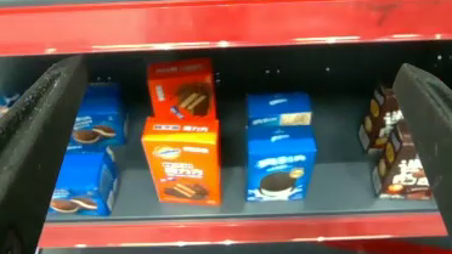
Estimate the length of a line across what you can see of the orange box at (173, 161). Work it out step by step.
True span ~ 9.9 cm
Edges: (148, 161), (218, 161)
Span in the image = 218 - 148 = 70 px
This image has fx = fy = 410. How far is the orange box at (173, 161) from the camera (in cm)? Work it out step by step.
Distance from the camera = focal length * true span / span in the image = 410 * 9.9 / 70 = 58.0 cm
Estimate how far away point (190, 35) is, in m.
0.339
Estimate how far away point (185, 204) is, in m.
0.659
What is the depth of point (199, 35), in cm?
33.9
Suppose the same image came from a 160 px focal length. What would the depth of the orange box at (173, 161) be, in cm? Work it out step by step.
Distance from the camera = focal length * true span / span in the image = 160 * 9.9 / 70 = 22.6 cm
